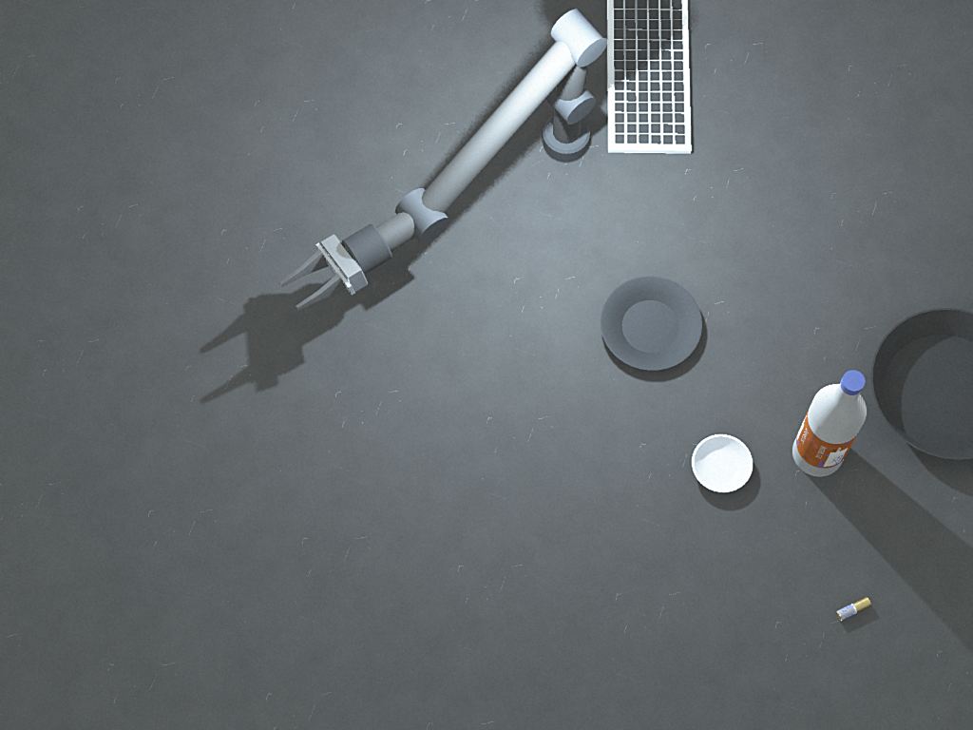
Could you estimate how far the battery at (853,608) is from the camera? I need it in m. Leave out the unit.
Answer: 2.64
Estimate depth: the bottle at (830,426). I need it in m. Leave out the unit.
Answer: 2.55
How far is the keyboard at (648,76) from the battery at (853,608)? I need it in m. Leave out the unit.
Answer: 0.91
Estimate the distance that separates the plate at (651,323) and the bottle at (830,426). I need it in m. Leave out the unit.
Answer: 0.38
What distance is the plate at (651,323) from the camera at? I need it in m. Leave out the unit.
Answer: 2.81
